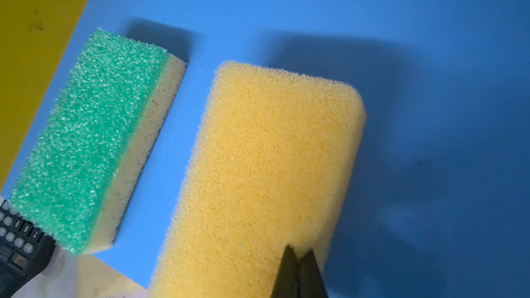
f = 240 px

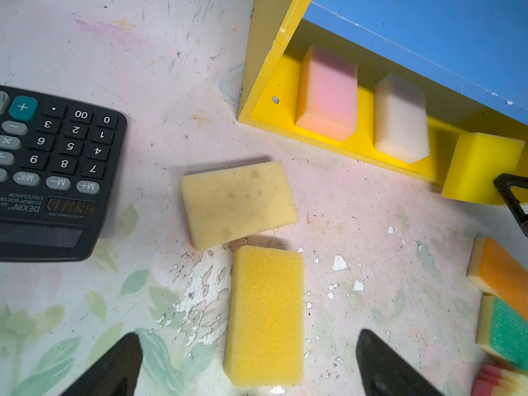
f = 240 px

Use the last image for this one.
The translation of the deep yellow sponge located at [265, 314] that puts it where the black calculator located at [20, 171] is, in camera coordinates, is 199 mm to the left, 120 mm up and 29 mm back.
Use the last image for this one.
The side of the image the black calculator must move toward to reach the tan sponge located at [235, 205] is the right.
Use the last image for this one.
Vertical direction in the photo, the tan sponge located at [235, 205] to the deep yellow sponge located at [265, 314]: down.
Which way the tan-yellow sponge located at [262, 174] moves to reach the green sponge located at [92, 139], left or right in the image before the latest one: left.
